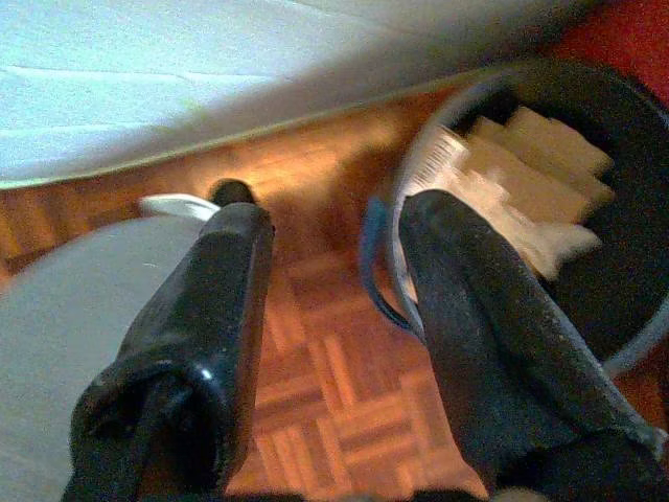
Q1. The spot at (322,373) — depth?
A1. 696 mm, roughly.

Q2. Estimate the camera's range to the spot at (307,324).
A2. That's 680 mm.

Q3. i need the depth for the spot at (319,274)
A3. I'd estimate 659 mm.

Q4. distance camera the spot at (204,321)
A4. About 60 mm from the camera.

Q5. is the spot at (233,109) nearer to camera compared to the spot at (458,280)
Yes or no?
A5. No.

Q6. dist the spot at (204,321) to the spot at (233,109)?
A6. It comes to 434 mm.

